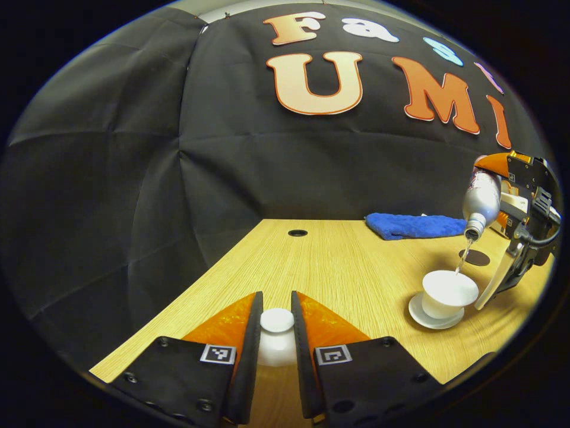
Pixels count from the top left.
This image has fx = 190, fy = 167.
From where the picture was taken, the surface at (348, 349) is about 2.4in away.
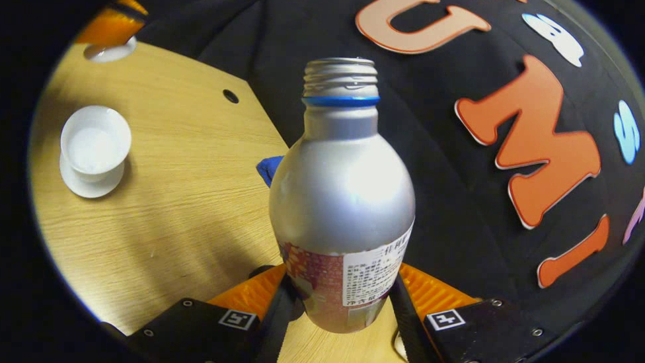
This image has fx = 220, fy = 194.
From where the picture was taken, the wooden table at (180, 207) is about 8.4in away.
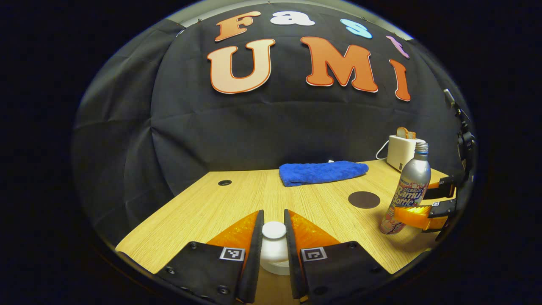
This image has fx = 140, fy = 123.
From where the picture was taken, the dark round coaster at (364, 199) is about 11.3in away.
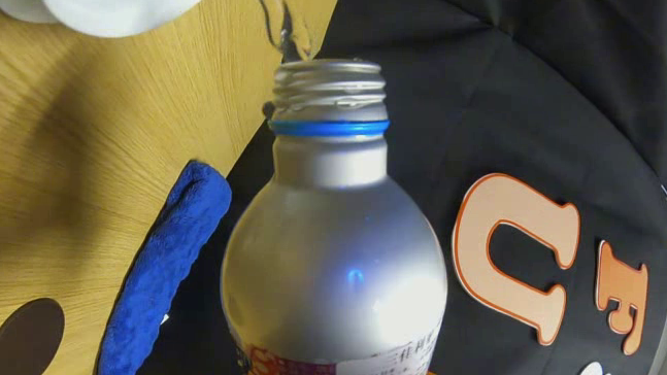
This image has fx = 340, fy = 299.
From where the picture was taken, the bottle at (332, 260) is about 2.5in away.
